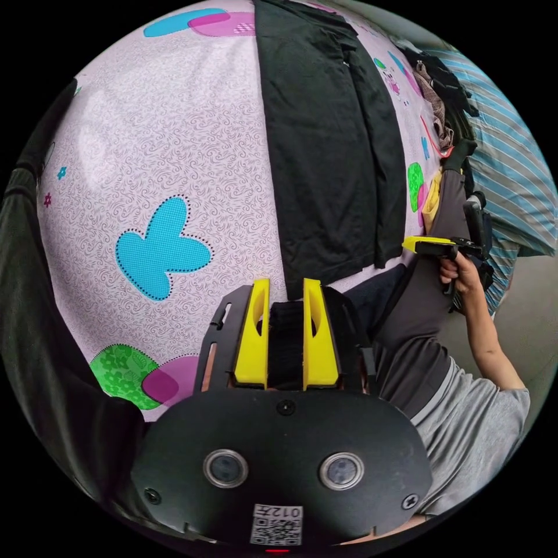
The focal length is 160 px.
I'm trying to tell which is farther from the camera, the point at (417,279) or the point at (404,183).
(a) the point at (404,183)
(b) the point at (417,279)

b

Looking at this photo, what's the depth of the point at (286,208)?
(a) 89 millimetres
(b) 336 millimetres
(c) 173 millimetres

c

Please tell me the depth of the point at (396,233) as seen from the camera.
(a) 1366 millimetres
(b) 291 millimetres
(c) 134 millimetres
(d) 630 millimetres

b

